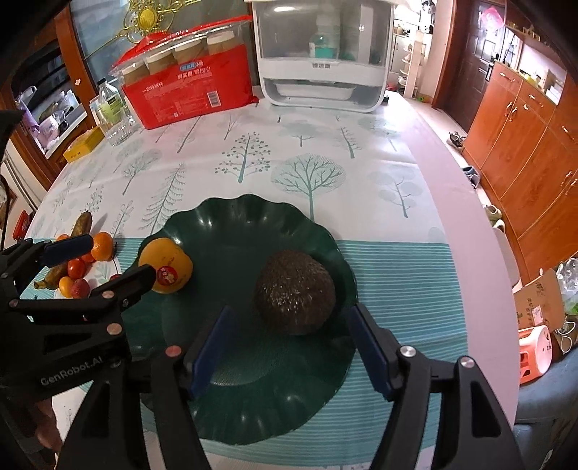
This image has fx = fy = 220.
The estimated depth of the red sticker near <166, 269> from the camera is 17.4cm.
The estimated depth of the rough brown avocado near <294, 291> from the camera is 15.1cm.
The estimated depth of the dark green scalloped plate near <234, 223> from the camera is 23.3cm.
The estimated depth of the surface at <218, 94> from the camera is 36.8cm.
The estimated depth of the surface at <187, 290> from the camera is 20.5cm.
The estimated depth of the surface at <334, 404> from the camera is 15.5cm.
